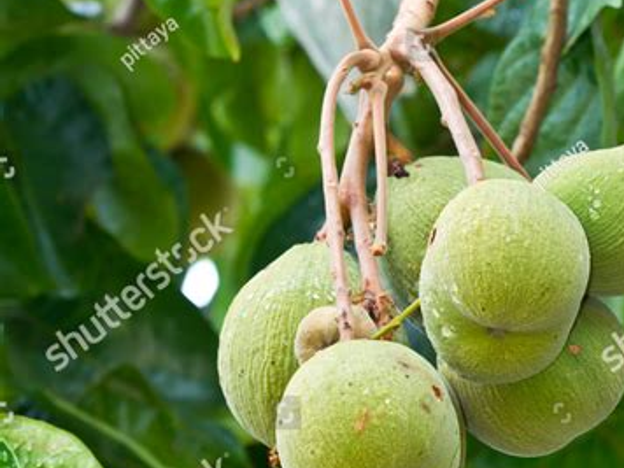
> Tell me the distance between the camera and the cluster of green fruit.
33.4 inches.
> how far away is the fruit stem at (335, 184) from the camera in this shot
34.0 inches.
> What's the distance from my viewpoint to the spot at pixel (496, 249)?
32.9 inches.
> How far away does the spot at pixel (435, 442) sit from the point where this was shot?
32.9 inches.
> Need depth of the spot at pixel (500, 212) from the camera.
33.1 inches.
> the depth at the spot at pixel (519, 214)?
33.1 inches.
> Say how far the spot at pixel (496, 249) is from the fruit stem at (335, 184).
2.3 inches.
